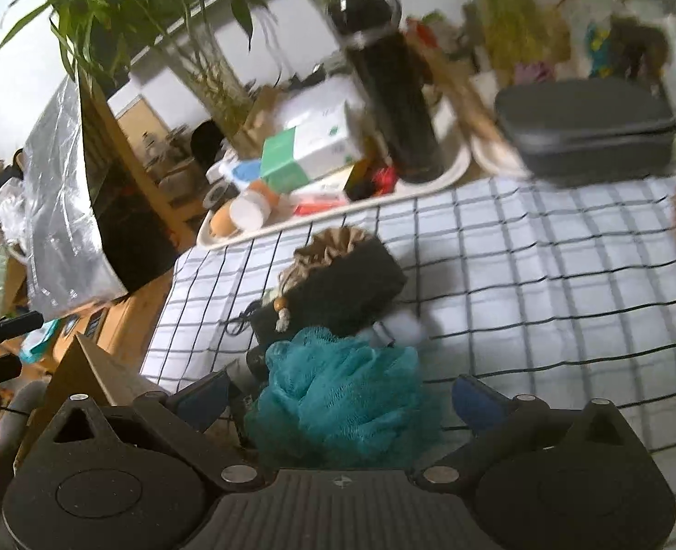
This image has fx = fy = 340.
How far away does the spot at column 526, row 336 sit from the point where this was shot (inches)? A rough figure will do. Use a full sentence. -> The z-distance from the camera to the spot at column 526, row 336 is 10 in.
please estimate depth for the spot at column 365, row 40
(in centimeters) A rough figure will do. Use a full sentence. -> The spot at column 365, row 40 has a depth from the camera of 27 cm.
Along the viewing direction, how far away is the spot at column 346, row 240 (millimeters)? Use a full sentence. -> The depth of the spot at column 346, row 240 is 292 mm.
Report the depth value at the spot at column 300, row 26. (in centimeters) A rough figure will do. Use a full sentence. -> In this image, the depth of the spot at column 300, row 26 is roughly 83 cm.
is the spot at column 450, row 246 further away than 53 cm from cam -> Nope.
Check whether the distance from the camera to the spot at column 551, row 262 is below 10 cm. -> Nope.
